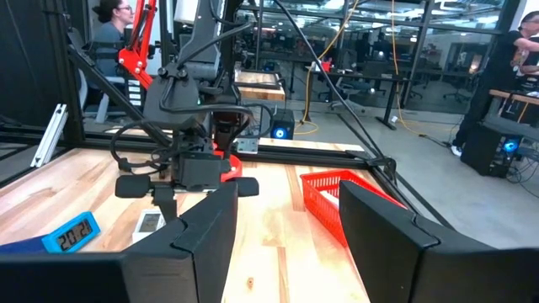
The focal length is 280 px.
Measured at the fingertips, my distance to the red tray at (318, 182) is 16.3 inches.
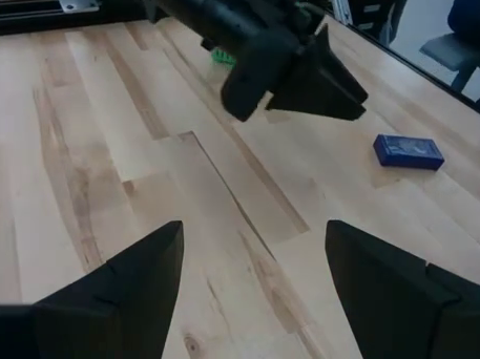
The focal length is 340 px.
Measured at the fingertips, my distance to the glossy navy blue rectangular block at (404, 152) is 11.6 inches.
